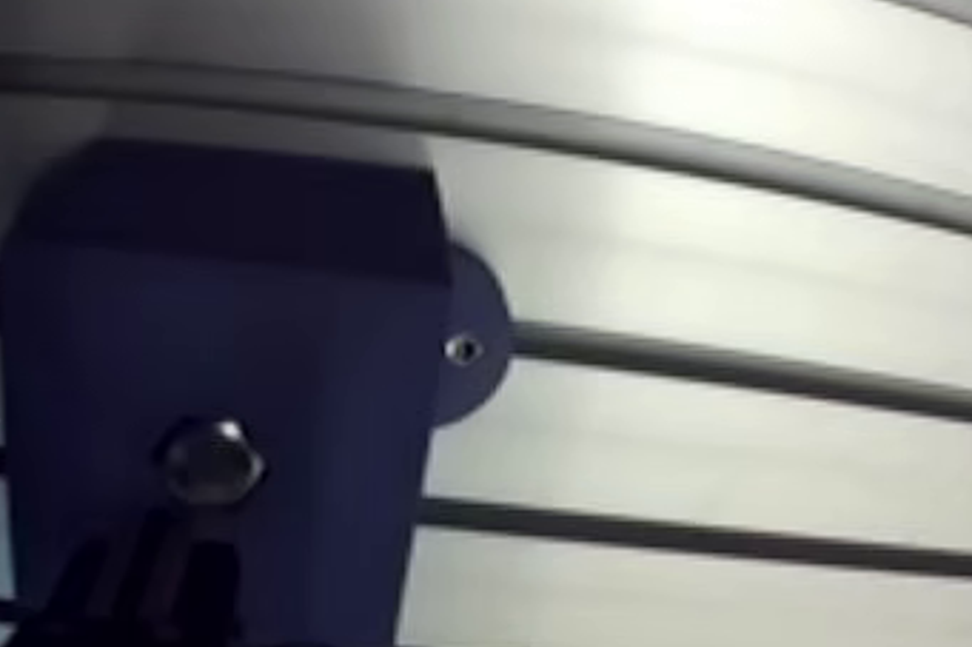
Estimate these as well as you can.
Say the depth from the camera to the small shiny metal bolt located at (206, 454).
18.5cm
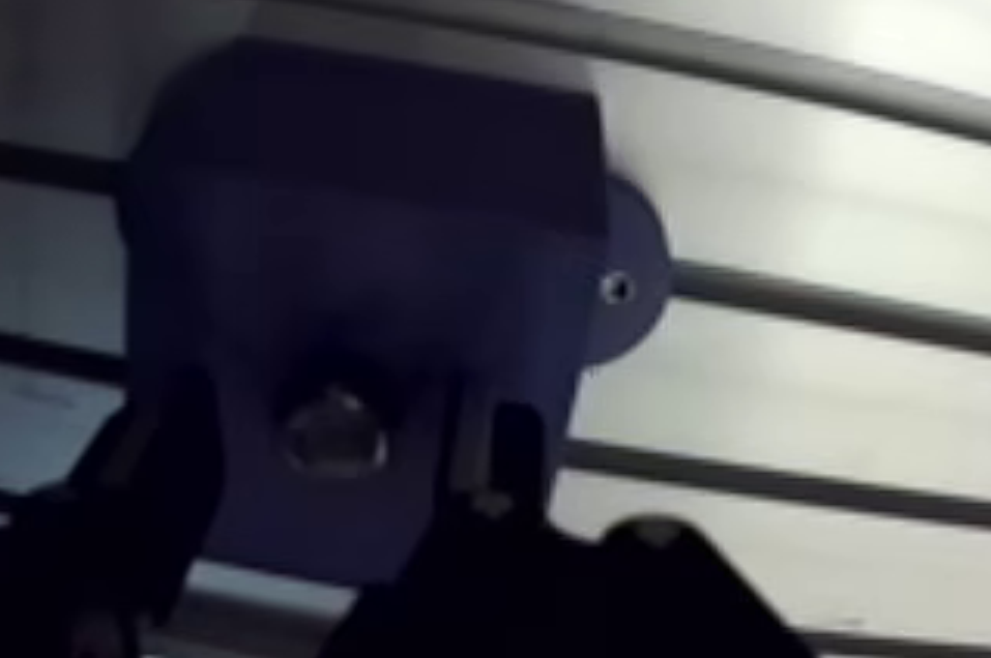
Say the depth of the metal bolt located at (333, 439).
18.1cm
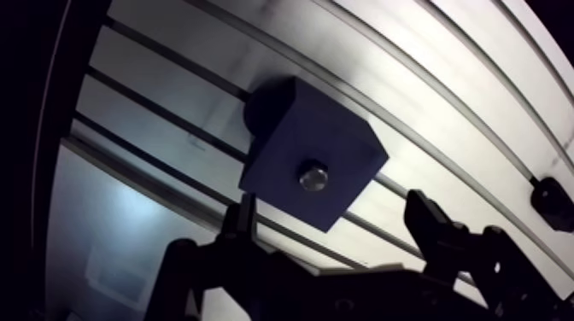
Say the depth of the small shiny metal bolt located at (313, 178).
20.9cm
